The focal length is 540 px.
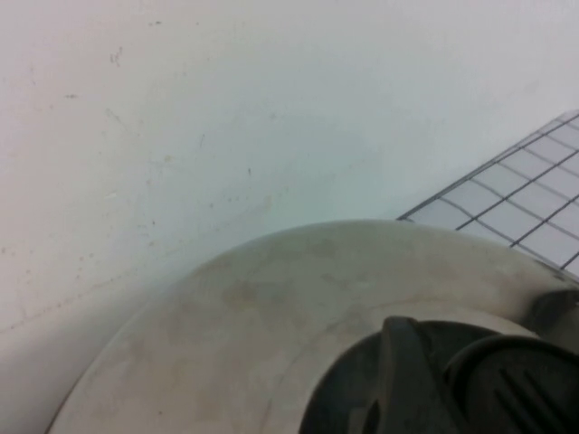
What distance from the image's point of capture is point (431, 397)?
0.081m

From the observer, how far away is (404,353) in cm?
9.5

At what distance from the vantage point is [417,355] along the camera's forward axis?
0.307ft

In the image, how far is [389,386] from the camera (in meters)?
0.085

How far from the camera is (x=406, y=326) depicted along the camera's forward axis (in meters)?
0.107

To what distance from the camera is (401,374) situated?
0.088 m
